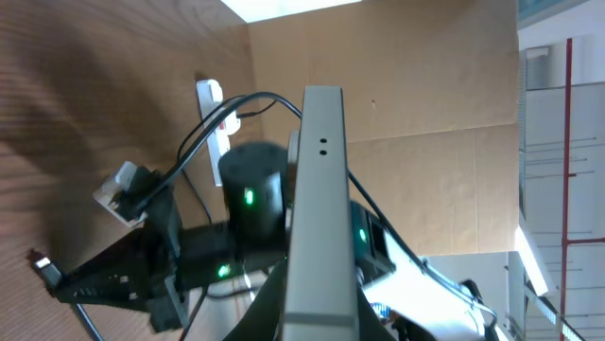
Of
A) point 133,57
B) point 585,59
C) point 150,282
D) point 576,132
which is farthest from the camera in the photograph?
point 576,132

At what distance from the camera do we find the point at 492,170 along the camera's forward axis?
3.061ft

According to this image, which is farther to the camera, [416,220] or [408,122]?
[416,220]

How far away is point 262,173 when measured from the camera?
22.7 centimetres

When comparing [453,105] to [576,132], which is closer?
[453,105]

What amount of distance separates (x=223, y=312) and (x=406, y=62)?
0.810 m

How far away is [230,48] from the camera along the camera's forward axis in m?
0.791

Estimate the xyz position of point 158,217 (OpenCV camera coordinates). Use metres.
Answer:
(-0.116, 0.037, 0.242)

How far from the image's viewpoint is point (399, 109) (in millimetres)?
938

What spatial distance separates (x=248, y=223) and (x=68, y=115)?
0.707 feet

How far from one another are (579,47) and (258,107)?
292.3 centimetres

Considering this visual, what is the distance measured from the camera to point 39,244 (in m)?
0.257

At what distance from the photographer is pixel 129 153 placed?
0.380 meters

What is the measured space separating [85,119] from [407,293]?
37.6 centimetres

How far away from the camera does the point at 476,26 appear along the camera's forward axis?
0.853 metres

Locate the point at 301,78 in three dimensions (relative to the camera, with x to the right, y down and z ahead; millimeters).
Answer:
(-12, -291, 968)

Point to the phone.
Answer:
(319, 189)

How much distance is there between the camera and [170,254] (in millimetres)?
250
